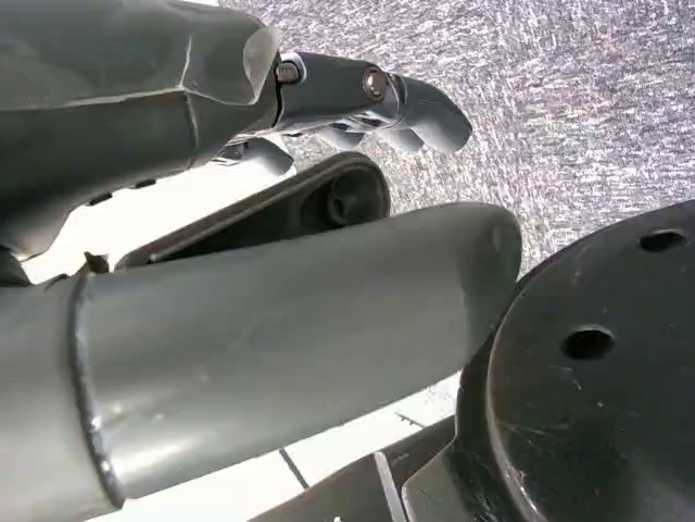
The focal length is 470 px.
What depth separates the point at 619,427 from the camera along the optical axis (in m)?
0.067

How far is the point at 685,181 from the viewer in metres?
0.595

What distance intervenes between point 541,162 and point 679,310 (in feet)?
2.285

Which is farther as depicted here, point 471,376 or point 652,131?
point 652,131

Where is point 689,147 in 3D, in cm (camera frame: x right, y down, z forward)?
(41.9, -13.9, 56.8)

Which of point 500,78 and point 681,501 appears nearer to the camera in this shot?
point 681,501

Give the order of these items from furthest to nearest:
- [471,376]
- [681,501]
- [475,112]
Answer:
[475,112], [471,376], [681,501]

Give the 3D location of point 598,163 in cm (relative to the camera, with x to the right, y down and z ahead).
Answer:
(35.5, -13.7, 65.7)

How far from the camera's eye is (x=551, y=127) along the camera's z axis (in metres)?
0.670

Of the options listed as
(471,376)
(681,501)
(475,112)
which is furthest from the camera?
(475,112)

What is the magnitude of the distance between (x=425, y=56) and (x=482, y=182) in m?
0.229

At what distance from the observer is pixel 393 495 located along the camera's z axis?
0.419 feet

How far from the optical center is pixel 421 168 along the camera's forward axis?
2.913ft

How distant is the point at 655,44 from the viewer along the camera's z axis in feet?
1.721

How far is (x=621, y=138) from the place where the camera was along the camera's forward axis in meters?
0.614

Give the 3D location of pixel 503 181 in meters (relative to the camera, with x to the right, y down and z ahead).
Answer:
(0.261, -0.133, 0.782)

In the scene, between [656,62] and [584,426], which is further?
[656,62]

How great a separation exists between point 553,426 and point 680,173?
2.185ft

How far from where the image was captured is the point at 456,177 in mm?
845

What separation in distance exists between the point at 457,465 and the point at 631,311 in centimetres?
4.3

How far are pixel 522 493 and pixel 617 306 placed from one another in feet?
0.133

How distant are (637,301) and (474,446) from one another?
0.133 ft

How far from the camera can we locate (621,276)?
3.66 inches
